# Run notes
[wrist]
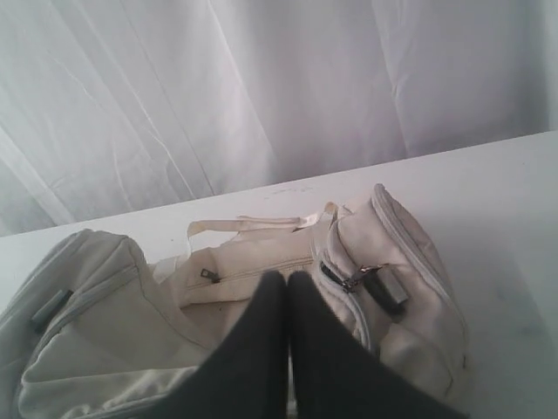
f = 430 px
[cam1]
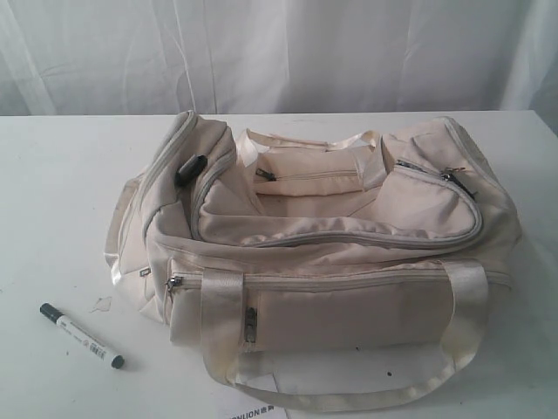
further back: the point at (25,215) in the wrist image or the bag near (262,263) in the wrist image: The point at (25,215) in the wrist image.
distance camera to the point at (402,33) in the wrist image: 67.1 centimetres.
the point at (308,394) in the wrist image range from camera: 6.6 centimetres.
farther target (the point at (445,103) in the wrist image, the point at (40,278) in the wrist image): The point at (445,103) in the wrist image.
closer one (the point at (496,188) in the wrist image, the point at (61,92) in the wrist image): The point at (496,188) in the wrist image.
